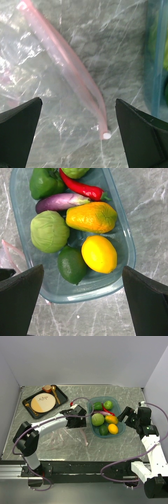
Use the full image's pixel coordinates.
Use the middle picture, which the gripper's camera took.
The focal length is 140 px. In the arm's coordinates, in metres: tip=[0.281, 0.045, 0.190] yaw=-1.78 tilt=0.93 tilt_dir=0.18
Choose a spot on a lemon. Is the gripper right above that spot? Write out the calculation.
Lemon: pixel (99, 254)
Going straight down, the gripper lands at: (117, 258)
Offset right in the picture ≈ -0.029 m
Offset up in the picture ≈ 0.008 m
Picture right, in the arm's axes = (cos(yaw), sin(yaw)) = (cos(-1.78), sin(-1.78)) = (-0.208, -0.978)
Picture up, in the arm's axes = (-sin(yaw), cos(yaw)) = (0.978, -0.208)
Move = offset right × picture right + offset up × picture up = -0.029 × (-0.208, -0.978) + 0.008 × (0.978, -0.208) = (0.014, 0.027) m
Goal = tip + move = (0.281, 0.045) + (0.014, 0.027) = (0.295, 0.072) m
Distance to move = √(0.014² + 0.027²) = 0.030 m
Lined up (within 0.02 m)? 0.030 ≥ 0.02, so no
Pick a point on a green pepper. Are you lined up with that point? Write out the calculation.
Green pepper: pixel (43, 182)
Going straight down, the gripper lands at: (117, 258)
Offset right in the picture ≈ -0.165 m
Offset up in the picture ≈ 0.170 m
Picture right, in the arm's axes = (cos(yaw), sin(yaw)) = (cos(-1.78), sin(-1.78)) = (-0.208, -0.978)
Picture up, in the arm's axes = (-sin(yaw), cos(yaw)) = (0.978, -0.208)
Move = offset right × picture right + offset up × picture up = -0.165 × (-0.208, -0.978) + 0.170 × (0.978, -0.208) = (0.201, 0.126) m
Goal = tip + move = (0.281, 0.045) + (0.201, 0.126) = (0.482, 0.171) m
Distance to move = √(0.201² + 0.126²) = 0.237 m
Lined up (within 0.02 m)? 0.237 ≥ 0.02, so no
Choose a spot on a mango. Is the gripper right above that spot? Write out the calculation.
Mango: pixel (91, 217)
Going straight down, the gripper lands at: (117, 258)
Offset right in the picture ≈ -0.044 m
Offset up in the picture ≈ 0.080 m
Picture right, in the arm's axes = (cos(yaw), sin(yaw)) = (cos(-1.78), sin(-1.78)) = (-0.208, -0.978)
Picture up, in the arm's axes = (-sin(yaw), cos(yaw)) = (0.978, -0.208)
Move = offset right × picture right + offset up × picture up = -0.044 × (-0.208, -0.978) + 0.080 × (0.978, -0.208) = (0.087, 0.026) m
Goal = tip + move = (0.281, 0.045) + (0.087, 0.026) = (0.368, 0.071) m
Distance to move = √(0.087² + 0.026²) = 0.091 m
Lined up (within 0.02 m)? 0.091 ≥ 0.02, so no
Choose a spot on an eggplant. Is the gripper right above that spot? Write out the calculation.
Eggplant: pixel (61, 202)
Going straight down, the gripper lands at: (117, 258)
Offset right in the picture ≈ -0.125 m
Offset up in the picture ≈ 0.123 m
Picture right, in the arm's axes = (cos(yaw), sin(yaw)) = (cos(-1.78), sin(-1.78)) = (-0.208, -0.978)
Picture up, in the arm's axes = (-sin(yaw), cos(yaw)) = (0.978, -0.208)
Move = offset right × picture right + offset up × picture up = -0.125 × (-0.208, -0.978) + 0.123 × (0.978, -0.208) = (0.146, 0.097) m
Goal = tip + move = (0.281, 0.045) + (0.146, 0.097) = (0.427, 0.142) m
Distance to move = √(0.146² + 0.097²) = 0.175 m
Lined up (within 0.02 m)? 0.175 ≥ 0.02, so no
